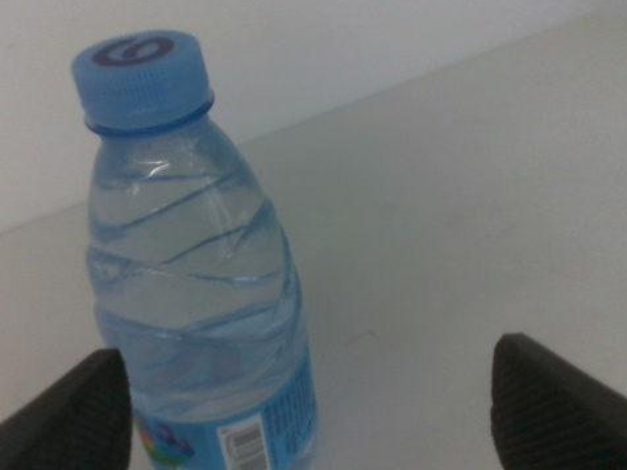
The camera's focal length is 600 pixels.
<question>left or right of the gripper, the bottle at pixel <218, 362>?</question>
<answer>Left!</answer>
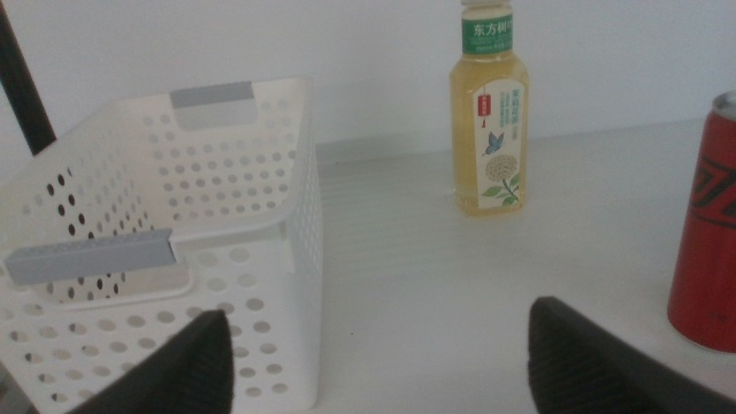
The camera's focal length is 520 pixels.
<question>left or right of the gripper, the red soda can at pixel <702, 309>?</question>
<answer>Right!</answer>
